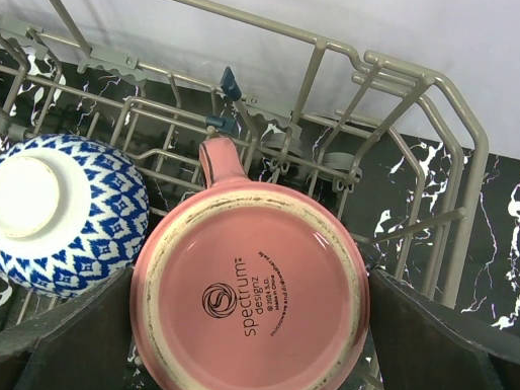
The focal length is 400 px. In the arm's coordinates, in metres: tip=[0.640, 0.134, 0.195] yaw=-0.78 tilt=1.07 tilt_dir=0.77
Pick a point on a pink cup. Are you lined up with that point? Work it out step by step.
Pink cup: at (250, 291)
Going straight down, the gripper lands at: (251, 278)
Error right in the image ≈ -0.001 m
Error up in the image ≈ -0.005 m
Image right, in the arm's axes = (cos(yaw), sin(yaw)) = (cos(-0.78), sin(-0.78)) = (0.711, -0.703)
Image up, in the arm's axes = (-sin(yaw), cos(yaw)) = (0.703, 0.711)
Move = error right · image right + error up · image up = -0.001 · (0.711, -0.703) + (-0.005) · (0.703, 0.711) = (-0.004, -0.003) m
Goal = tip + move = (0.640, 0.134) + (-0.004, -0.003) = (0.636, 0.131) m
Distance to move = √((-0.004)² + (-0.003)²) = 0.005 m
Lined up (within 0.02 m)? 0.005 < 0.02, so yes
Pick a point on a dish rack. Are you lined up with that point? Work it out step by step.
Dish rack: at (401, 80)
Going straight down, the gripper lands at: (251, 278)
Error right in the image ≈ 0.073 m
Error up in the image ≈ 0.096 m
Image right, in the arm's axes = (cos(yaw), sin(yaw)) = (cos(-0.78), sin(-0.78)) = (0.711, -0.703)
Image up, in the arm's axes = (-sin(yaw), cos(yaw)) = (0.703, 0.711)
Move = error right · image right + error up · image up = 0.073 · (0.711, -0.703) + 0.096 · (0.703, 0.711) = (0.119, 0.017) m
Goal = tip + move = (0.640, 0.134) + (0.119, 0.017) = (0.759, 0.151) m
Distance to move = √(0.119² + 0.017²) = 0.120 m
Lined up (within 0.02 m)? 0.120 ≥ 0.02, so no
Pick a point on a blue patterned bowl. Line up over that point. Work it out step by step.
Blue patterned bowl: at (62, 202)
Going straight down, the gripper lands at: (251, 278)
Error right in the image ≈ -0.109 m
Error up in the image ≈ 0.051 m
Image right, in the arm's axes = (cos(yaw), sin(yaw)) = (cos(-0.78), sin(-0.78)) = (0.711, -0.703)
Image up, in the arm's axes = (-sin(yaw), cos(yaw)) = (0.703, 0.711)
Move = error right · image right + error up · image up = -0.109 · (0.711, -0.703) + 0.051 · (0.703, 0.711) = (-0.042, 0.113) m
Goal = tip + move = (0.640, 0.134) + (-0.042, 0.113) = (0.598, 0.247) m
Distance to move = √((-0.042)² + 0.113²) = 0.121 m
Already lined up (within 0.02 m)? 0.121 ≥ 0.02, so no
